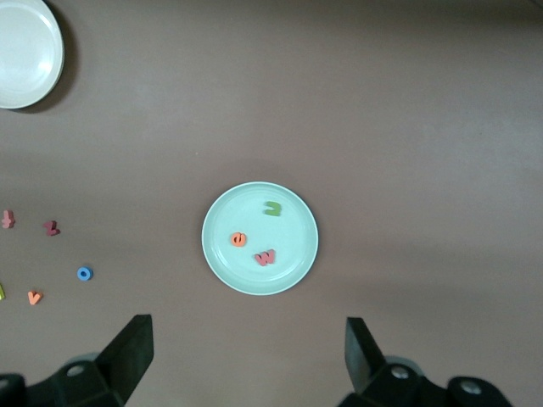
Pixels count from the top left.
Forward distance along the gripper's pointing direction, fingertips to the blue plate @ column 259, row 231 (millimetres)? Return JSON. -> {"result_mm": 413}
